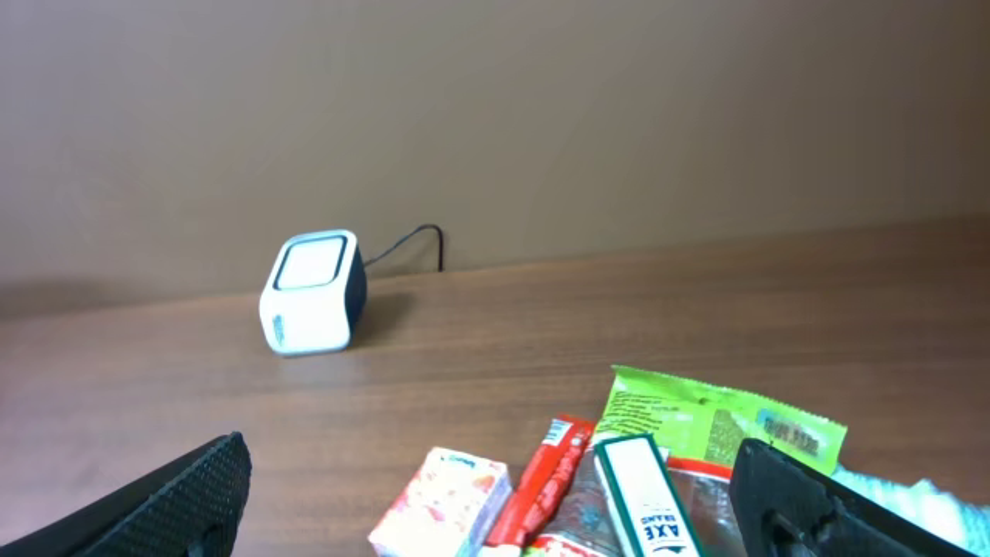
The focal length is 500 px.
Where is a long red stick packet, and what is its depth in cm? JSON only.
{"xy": [531, 508], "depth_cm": 28.2}
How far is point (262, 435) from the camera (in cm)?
40.6
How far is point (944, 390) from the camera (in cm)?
33.7
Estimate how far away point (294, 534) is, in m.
0.31
